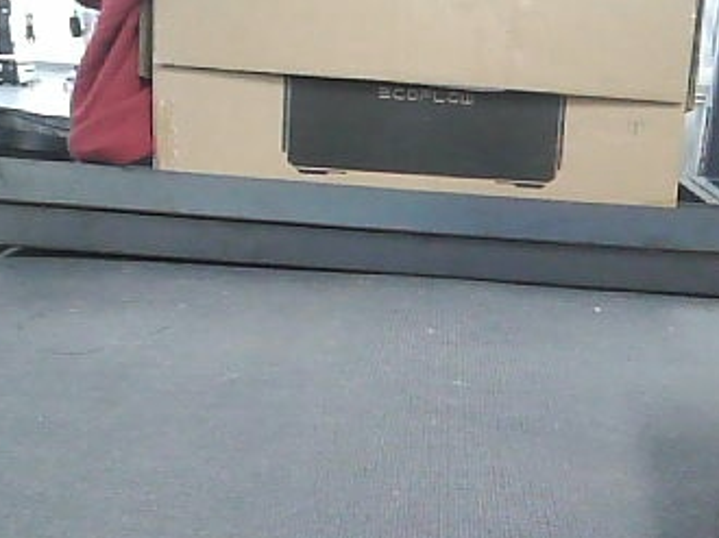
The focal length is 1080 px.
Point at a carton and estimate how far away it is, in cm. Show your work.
Pixel: (432, 57)
Endpoints: (154, 38), (691, 74)
Apparent span = √((691 − 154)² + (74 − 38)²) = 538 px
True span ≈ 45.8 cm
Distance from the camera = focal length × true span / apparent span = 1080 × 45.8 / 538 = 91.9 cm
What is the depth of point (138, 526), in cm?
49.4
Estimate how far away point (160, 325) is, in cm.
78.4
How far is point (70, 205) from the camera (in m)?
0.94
